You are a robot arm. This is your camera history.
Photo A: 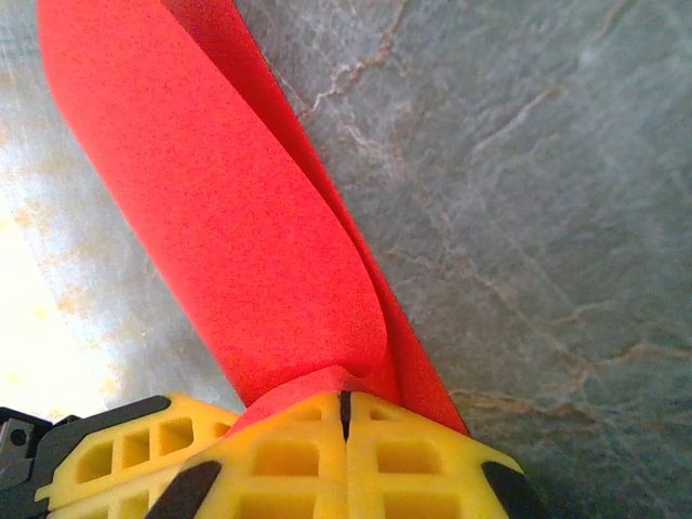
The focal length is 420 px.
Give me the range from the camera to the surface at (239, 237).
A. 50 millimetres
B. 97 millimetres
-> B
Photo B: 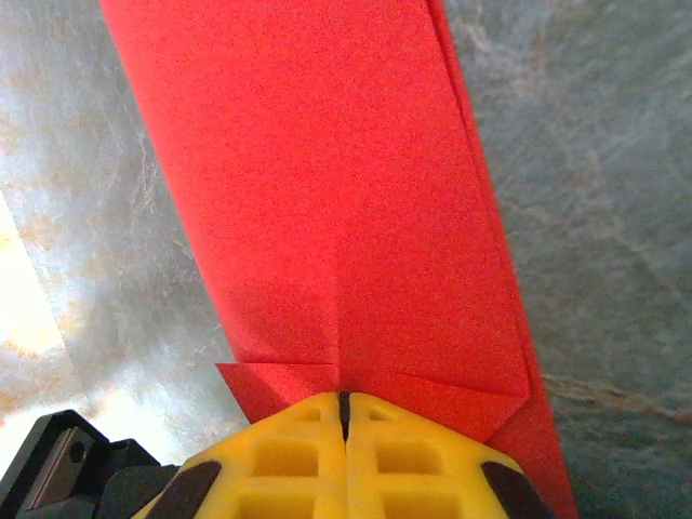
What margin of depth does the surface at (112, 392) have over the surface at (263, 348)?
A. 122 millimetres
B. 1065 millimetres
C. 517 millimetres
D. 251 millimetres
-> D
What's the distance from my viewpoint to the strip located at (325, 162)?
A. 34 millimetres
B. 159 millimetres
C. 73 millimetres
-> C
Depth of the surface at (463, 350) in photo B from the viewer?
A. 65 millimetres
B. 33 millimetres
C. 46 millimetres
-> A
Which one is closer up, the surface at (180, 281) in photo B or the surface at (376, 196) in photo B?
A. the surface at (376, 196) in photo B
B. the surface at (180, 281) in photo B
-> A
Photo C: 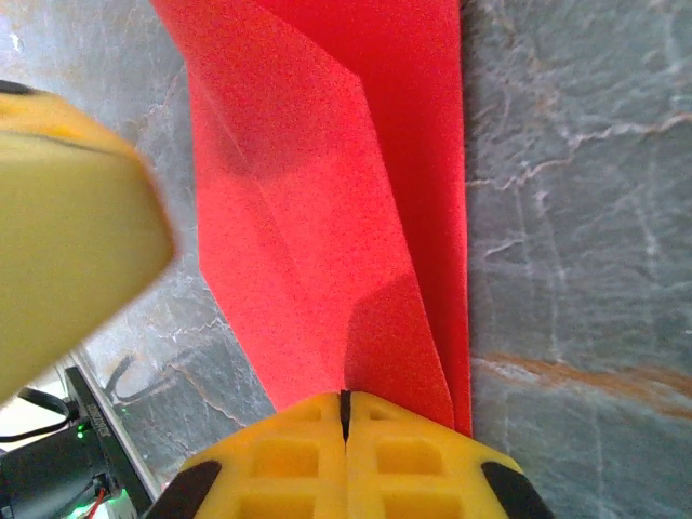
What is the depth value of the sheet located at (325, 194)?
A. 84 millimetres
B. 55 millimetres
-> A
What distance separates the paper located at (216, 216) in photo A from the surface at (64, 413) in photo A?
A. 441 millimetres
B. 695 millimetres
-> B
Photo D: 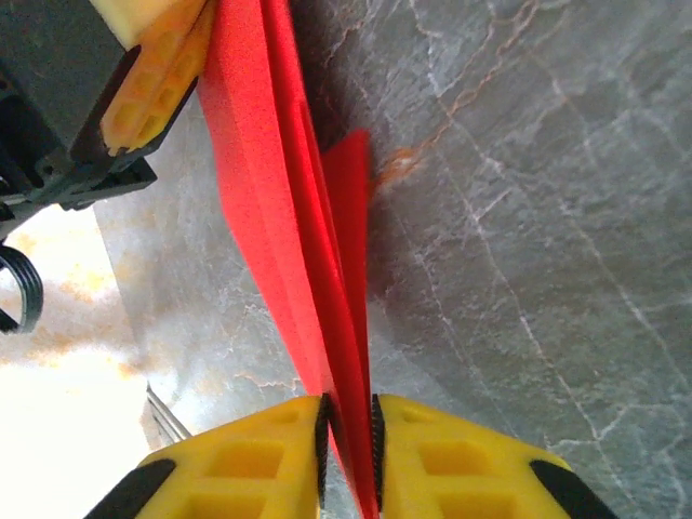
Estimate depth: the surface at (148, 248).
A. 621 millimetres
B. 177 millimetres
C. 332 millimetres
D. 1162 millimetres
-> C
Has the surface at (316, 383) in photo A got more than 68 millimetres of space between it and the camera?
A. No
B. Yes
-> B
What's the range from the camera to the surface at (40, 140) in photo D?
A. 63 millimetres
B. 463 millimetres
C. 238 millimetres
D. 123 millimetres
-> D
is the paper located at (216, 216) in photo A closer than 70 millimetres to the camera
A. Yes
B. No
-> B
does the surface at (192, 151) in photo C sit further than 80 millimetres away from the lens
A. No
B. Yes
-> B
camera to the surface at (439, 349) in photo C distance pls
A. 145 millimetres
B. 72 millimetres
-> B
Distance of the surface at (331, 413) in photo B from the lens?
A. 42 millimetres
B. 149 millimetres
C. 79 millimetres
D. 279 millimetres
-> C
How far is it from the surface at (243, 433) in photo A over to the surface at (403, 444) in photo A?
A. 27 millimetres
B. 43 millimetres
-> A
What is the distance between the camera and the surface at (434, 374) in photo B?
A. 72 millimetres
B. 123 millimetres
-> A
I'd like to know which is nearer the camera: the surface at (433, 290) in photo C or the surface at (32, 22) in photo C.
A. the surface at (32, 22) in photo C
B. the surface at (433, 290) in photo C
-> B
